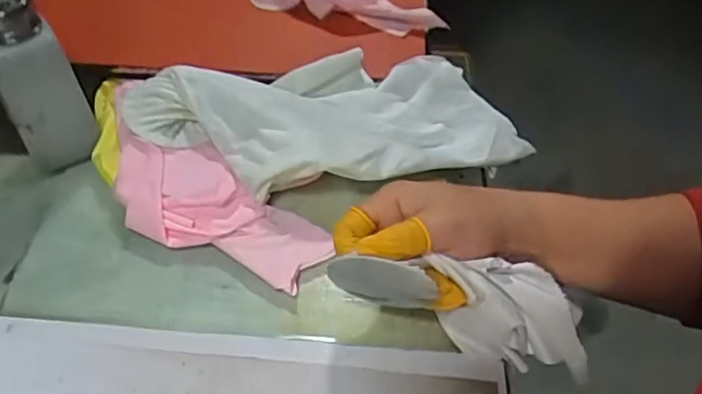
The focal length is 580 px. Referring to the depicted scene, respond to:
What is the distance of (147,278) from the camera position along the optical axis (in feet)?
1.27

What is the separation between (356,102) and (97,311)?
24.1cm

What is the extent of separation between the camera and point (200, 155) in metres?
0.44

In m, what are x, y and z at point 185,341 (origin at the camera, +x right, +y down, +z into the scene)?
(-0.099, 0.087, 0.347)

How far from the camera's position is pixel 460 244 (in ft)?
1.07

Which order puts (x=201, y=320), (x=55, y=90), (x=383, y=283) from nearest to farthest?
(x=383, y=283), (x=201, y=320), (x=55, y=90)

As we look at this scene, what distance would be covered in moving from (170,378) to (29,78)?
23.3cm

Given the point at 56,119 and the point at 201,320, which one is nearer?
the point at 201,320

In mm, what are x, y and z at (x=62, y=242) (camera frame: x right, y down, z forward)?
(-204, 32, 407)

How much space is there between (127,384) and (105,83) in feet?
0.94

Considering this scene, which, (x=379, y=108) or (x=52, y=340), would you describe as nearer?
(x=52, y=340)

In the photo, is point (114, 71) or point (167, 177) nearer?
point (167, 177)

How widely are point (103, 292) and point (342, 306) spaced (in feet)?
0.51

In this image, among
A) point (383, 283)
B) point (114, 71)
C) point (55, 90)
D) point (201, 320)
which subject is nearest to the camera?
point (383, 283)

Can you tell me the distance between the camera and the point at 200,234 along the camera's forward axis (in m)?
0.40

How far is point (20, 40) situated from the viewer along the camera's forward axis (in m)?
0.39

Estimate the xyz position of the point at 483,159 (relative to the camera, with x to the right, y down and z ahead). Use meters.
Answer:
(0.101, -0.029, 0.447)

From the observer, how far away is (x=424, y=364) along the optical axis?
0.34 meters

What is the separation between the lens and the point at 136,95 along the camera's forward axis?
0.45 meters

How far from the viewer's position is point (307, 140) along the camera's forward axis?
1.354 ft

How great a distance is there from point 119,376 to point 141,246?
0.10 meters

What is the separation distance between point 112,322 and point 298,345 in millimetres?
121

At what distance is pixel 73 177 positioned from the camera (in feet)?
1.47
